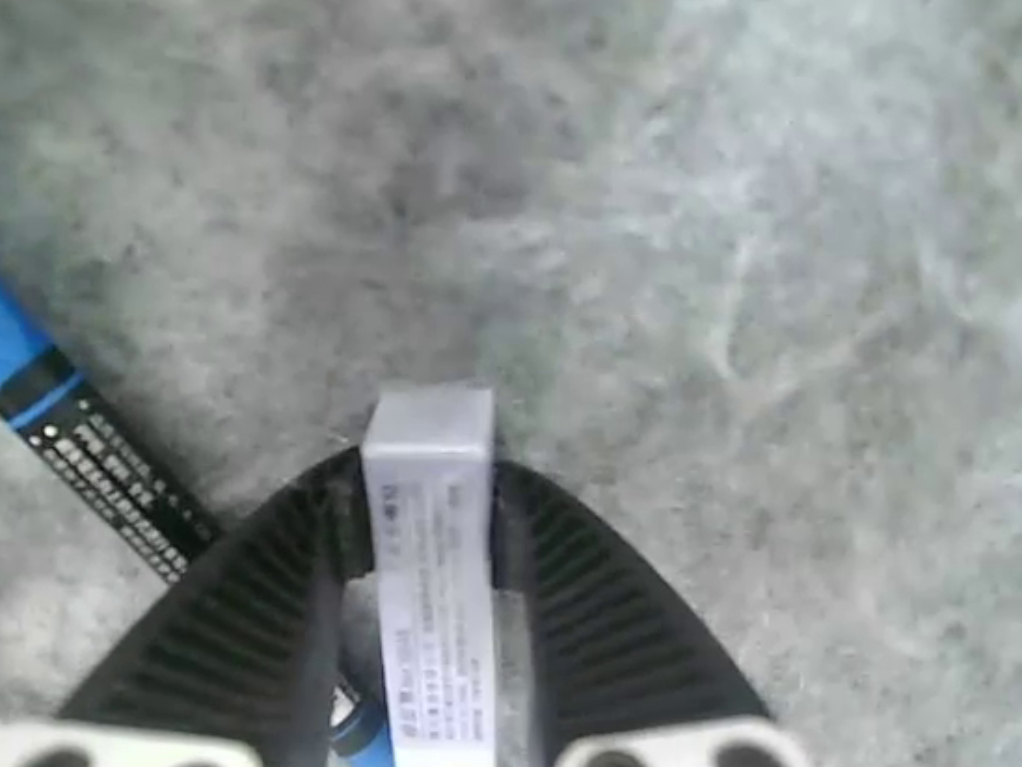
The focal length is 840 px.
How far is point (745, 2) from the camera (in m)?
0.101
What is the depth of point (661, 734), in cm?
8.0
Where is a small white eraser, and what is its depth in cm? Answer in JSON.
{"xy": [430, 643], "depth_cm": 12.7}
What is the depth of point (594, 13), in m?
0.102
